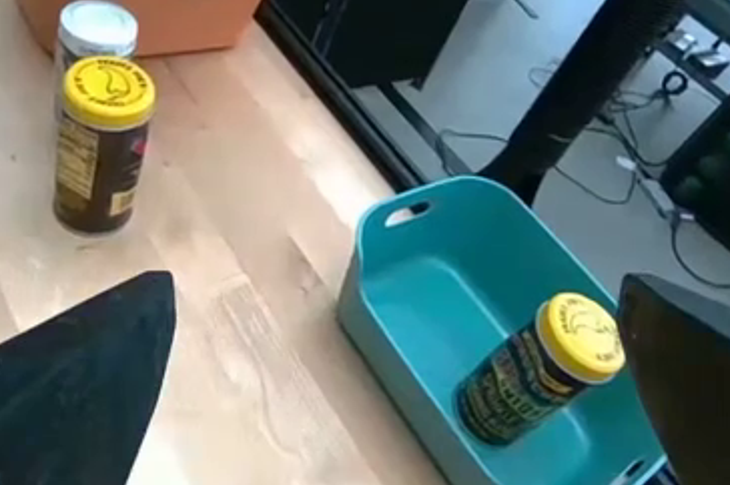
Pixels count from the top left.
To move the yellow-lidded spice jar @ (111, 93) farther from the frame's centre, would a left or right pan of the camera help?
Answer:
right
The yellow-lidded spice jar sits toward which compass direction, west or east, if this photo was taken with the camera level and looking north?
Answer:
west
